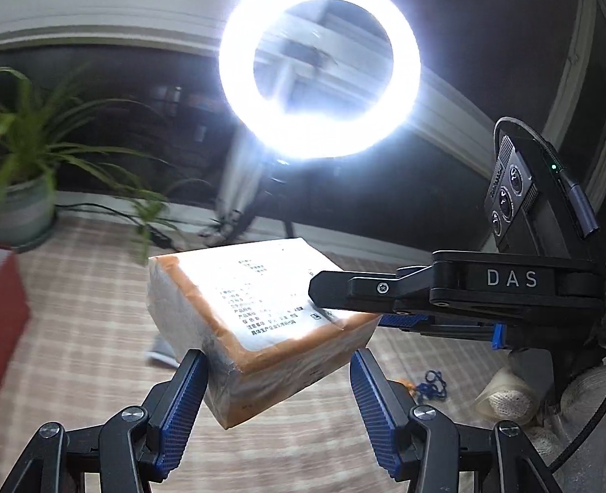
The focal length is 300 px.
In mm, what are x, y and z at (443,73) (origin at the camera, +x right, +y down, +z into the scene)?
(284, -351, 476)

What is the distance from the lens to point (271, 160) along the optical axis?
0.418 m

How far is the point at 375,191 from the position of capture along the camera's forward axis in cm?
64.7

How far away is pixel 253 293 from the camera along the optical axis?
0.131 metres

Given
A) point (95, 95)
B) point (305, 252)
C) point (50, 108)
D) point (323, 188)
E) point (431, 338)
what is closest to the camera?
point (305, 252)

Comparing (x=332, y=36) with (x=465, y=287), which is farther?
(x=332, y=36)

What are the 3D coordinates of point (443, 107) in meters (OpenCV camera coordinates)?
(0.296, -0.297, 0.529)

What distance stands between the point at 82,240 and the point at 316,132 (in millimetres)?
396

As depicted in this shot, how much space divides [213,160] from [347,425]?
467 mm

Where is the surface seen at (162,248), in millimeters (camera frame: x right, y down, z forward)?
(-226, -1, 444)

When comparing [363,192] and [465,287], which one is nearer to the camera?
[465,287]

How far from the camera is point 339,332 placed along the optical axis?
0.439 ft

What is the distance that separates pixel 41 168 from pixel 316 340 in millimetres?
419

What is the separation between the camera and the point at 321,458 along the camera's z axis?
0.774 feet

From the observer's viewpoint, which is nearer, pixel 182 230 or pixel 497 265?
pixel 497 265

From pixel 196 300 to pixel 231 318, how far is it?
0.017m

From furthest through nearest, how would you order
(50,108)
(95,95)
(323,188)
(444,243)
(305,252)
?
(444,243) → (323,188) → (95,95) → (50,108) → (305,252)

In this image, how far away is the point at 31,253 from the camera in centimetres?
30.8

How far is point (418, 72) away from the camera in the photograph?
346mm

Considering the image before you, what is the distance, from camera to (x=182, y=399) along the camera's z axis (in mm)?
78

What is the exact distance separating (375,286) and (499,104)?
0.701 meters

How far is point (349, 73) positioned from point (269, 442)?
0.526 metres

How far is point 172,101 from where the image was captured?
422mm
